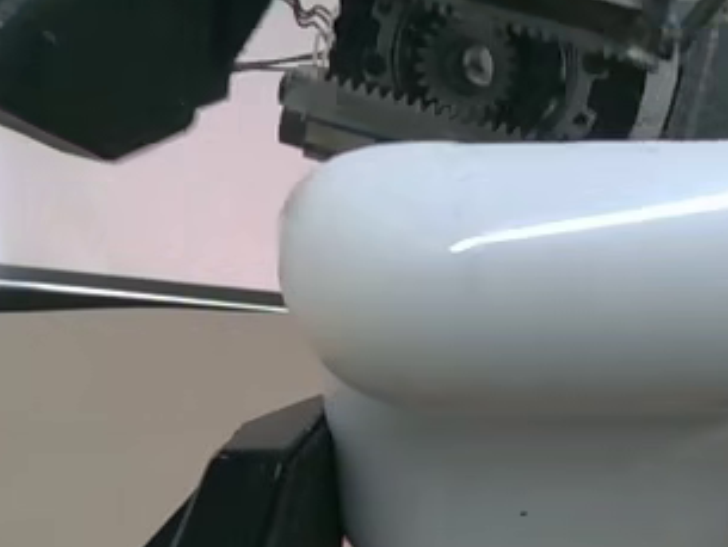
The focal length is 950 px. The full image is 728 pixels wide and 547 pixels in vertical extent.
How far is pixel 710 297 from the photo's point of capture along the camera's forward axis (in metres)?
0.070

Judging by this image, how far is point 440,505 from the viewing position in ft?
0.289

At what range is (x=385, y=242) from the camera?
2.96 inches

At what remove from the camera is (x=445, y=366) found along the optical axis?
0.074 meters

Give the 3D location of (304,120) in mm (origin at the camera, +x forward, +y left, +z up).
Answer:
(165, 10, 25)

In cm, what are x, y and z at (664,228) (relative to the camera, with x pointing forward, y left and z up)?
(7.2, -2.3, 0.4)

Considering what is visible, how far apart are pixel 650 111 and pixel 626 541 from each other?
0.086m

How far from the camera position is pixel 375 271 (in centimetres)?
7.5

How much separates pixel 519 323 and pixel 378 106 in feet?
0.309

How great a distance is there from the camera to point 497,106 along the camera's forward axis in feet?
0.510

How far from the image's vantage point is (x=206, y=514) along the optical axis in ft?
0.253

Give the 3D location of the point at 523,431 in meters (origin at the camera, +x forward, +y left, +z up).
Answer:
(0.084, -0.015, -0.014)

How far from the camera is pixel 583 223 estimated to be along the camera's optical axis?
0.073m

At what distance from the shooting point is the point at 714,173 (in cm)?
7.4

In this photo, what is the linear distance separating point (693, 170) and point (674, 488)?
3.0 cm
